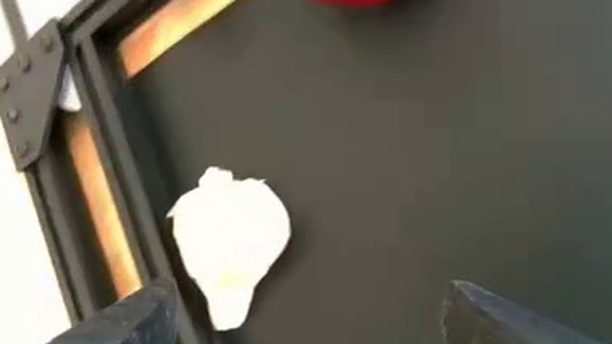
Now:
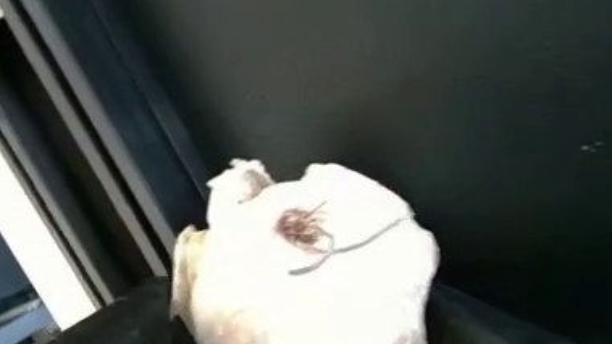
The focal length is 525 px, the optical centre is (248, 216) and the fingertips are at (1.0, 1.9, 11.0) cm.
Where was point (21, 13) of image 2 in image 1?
[96, 111]
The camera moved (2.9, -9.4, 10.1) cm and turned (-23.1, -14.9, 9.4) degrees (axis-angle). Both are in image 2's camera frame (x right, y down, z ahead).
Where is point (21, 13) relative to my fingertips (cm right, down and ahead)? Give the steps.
Match in image 1: (96, 111)
Lens distortion: small
Corrected for the turn = (96, 111) rotated by (23.1, 14.9, -9.4) degrees = (189, -111)
Disparity in x = 189 - 21 = 168 px
Pixels from centre = 189 - 248 = -59 px
Depth = (focal length · move right - pixels from centre · move ahead) / disparity = (525 · 2.9 - (-59) · 10.1) / 168 = (1522.5 - (-595.9)) / 168 = 2118.4 / 168 = 12.6 cm
Right of the camera = (x - centre x) · depth / focal length = (21 - 248) · 12.6 / 525 = -5.4 cm
Down from the camera = (y - centre y) · depth / focal length = (13 - 216) · 12.6 / 525 = -4.9 cm
From the fingertips = (right, down, depth) - fingertips = (-5.4, -4.9, 12.6) - (1.0, 1.9, 11.0) = (-6.4, -6.8, 1.6) cm
Would the fingertips close on that exact spot? no
